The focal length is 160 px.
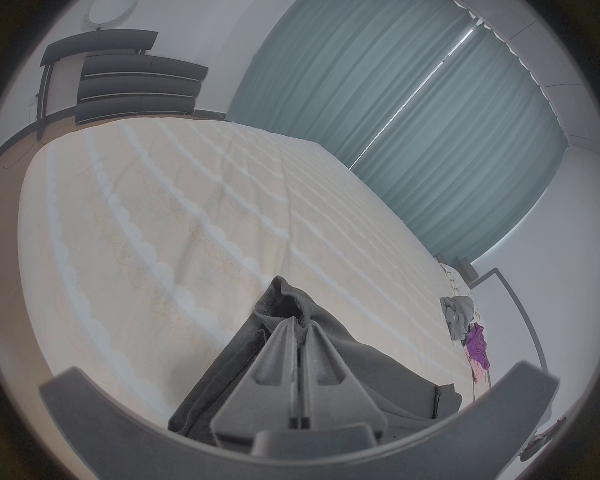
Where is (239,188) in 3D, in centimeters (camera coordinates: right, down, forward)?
(-10.1, -8.7, 25.8)

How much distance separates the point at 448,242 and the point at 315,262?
1.945 metres

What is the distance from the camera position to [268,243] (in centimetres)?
21.7

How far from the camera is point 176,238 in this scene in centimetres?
14.4

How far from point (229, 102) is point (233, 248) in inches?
99.29

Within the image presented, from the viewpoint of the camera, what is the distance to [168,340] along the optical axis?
0.300 feet

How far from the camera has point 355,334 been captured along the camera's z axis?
0.667 ft

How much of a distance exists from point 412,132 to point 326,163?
1.073m

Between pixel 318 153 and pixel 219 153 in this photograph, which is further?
pixel 318 153

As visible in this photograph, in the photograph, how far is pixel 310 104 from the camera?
4.518 ft

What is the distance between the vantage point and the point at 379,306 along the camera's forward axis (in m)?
0.274

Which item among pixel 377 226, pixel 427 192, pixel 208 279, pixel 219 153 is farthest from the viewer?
pixel 427 192

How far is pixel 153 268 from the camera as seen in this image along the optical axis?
11.3 cm

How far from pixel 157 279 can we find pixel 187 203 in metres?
0.107

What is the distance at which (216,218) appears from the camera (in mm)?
192

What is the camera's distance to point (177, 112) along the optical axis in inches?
45.92

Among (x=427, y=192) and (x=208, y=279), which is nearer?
(x=208, y=279)

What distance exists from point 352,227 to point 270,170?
10.10 inches

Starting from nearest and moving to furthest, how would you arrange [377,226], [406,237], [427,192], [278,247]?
[278,247] < [377,226] < [406,237] < [427,192]

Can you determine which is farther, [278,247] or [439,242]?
[439,242]

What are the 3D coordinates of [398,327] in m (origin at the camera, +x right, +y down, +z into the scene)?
(0.195, 0.172, 0.264)

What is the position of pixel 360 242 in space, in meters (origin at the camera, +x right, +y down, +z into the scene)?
(0.153, 0.007, 0.394)

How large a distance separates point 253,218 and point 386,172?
1555mm
